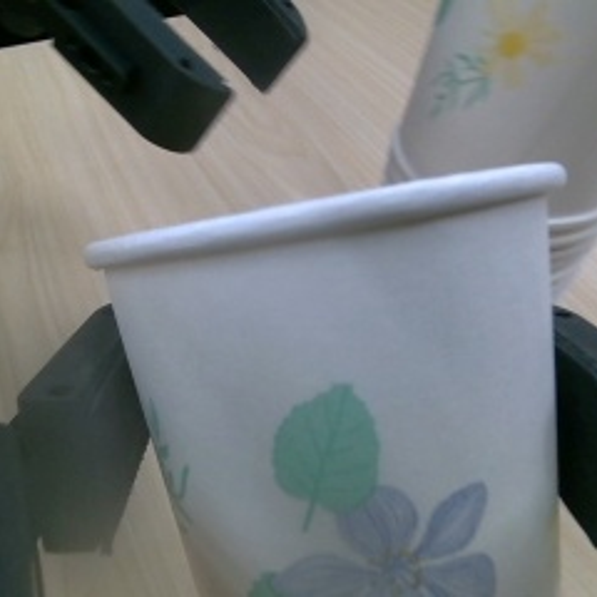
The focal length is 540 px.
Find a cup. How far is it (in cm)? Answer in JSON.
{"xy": [337, 317], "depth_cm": 5.7}
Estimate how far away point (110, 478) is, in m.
0.074
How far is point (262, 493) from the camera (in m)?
0.064
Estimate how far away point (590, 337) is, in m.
0.081
